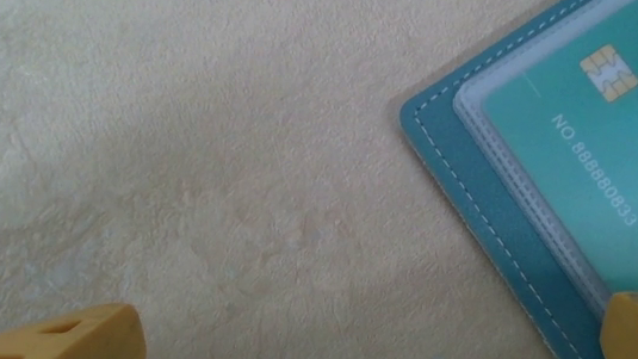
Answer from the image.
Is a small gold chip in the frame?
Yes.
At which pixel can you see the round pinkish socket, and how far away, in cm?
Round pinkish socket not found.
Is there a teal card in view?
Yes.
